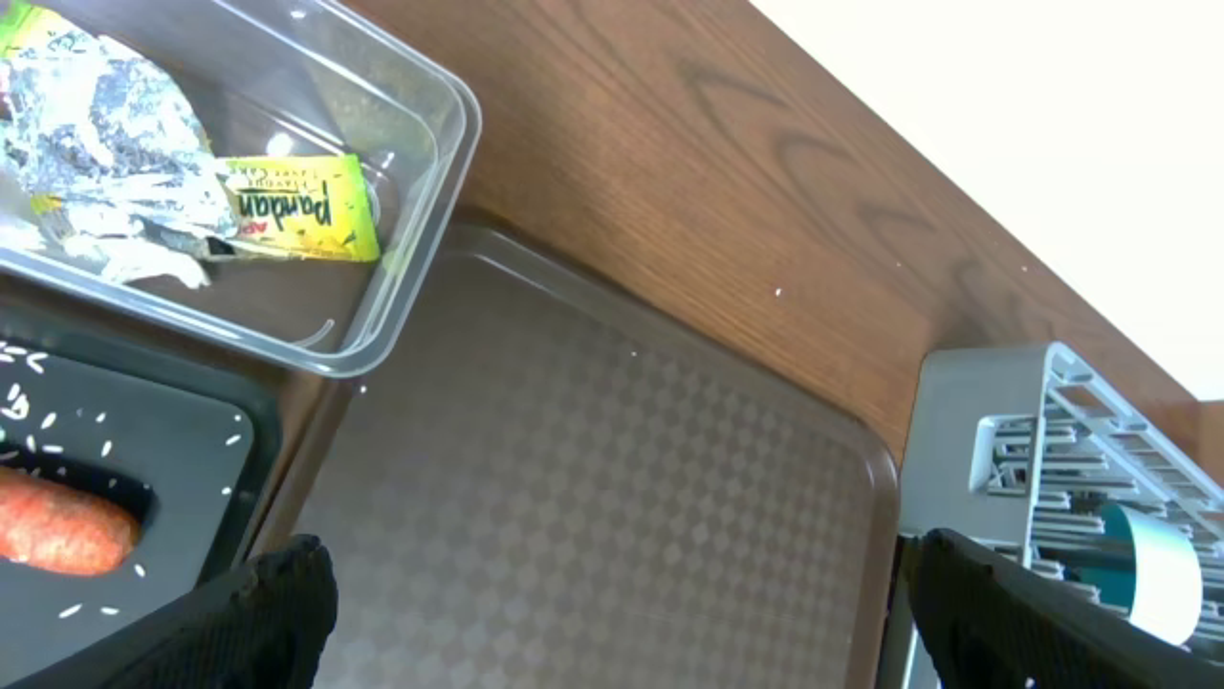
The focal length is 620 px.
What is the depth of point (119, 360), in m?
0.257
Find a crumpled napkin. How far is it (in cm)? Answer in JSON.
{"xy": [96, 133], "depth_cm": 23.8}
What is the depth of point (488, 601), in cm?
32.3
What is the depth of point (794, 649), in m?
0.424
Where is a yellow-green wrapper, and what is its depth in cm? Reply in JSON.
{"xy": [297, 203], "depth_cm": 29.8}
